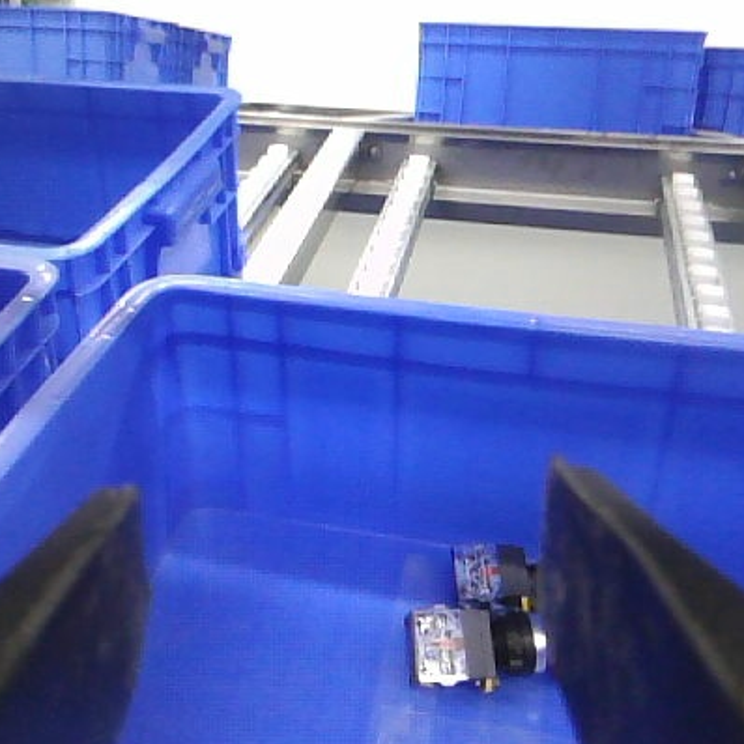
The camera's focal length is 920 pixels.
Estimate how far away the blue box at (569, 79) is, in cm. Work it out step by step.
True span ≈ 40.8 cm
Edge pixels: (420, 74), (696, 84)
Span in pixels = √((696 - 420)² + (84 - 74)²) = 276 px
Distance = focal length · true span / span in pixels = 920 · 40.8 / 276 = 136.0 cm
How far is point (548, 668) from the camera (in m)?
0.47
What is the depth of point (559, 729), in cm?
45.0
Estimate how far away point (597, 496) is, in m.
0.10
